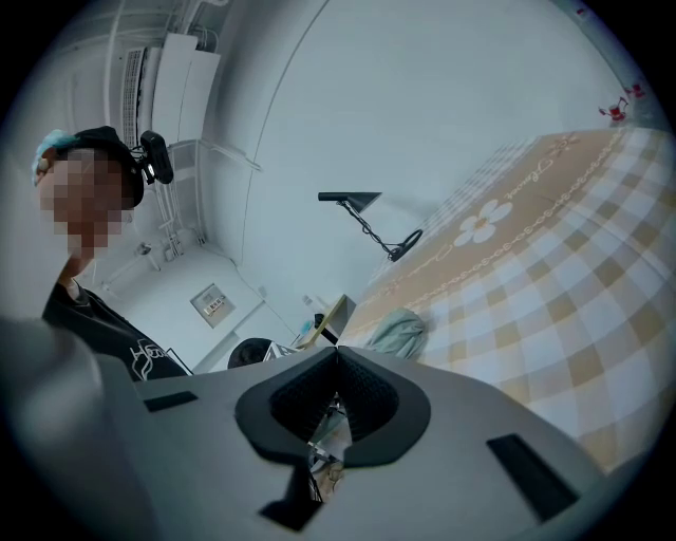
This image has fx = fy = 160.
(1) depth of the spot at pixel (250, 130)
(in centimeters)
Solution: 103.8 centimeters
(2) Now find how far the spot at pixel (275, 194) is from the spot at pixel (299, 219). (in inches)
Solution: 12.9 inches
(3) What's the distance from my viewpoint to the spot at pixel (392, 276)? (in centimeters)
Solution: 65.4 centimeters
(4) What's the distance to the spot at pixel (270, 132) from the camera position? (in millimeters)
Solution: 989 millimeters
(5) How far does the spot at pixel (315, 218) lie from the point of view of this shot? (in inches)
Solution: 49.7 inches
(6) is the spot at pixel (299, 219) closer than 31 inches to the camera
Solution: no
